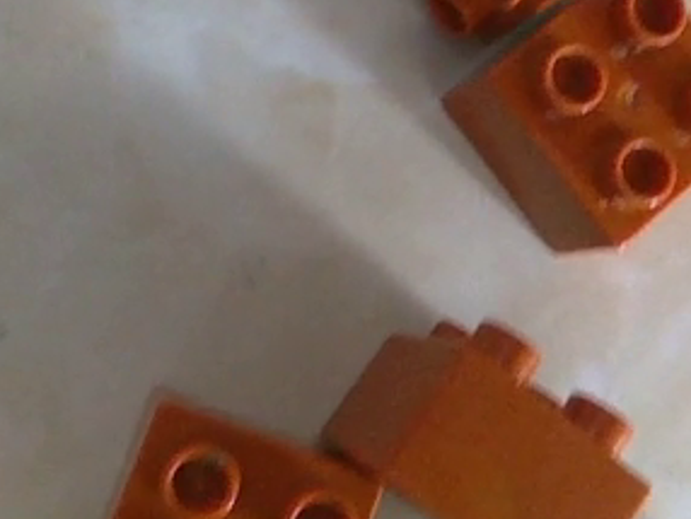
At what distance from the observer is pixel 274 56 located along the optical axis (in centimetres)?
14.4

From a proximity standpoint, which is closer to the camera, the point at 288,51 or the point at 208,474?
the point at 208,474

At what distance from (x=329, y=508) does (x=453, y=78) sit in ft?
0.23

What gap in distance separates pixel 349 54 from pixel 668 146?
0.05 m

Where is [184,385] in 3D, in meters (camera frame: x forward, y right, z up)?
(0.139, -0.024, -0.018)

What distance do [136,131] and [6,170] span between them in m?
0.02

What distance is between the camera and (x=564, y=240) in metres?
0.15

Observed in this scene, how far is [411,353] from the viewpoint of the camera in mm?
131

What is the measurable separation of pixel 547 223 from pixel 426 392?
43 mm

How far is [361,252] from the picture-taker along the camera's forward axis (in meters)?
0.15

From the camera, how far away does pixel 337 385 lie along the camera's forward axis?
5.68 inches

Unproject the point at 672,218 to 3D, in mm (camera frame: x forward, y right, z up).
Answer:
(159, 54, 7)

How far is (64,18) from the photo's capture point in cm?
13.6

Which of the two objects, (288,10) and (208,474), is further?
(288,10)

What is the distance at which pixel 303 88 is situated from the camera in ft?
0.47

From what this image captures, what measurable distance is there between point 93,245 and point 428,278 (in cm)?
5.1

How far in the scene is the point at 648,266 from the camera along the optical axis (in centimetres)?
15.8

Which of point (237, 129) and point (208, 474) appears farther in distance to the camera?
point (237, 129)

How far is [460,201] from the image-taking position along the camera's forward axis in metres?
0.15

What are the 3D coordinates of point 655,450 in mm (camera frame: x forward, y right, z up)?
(157, 50, -31)

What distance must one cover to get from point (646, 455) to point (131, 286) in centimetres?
8.6
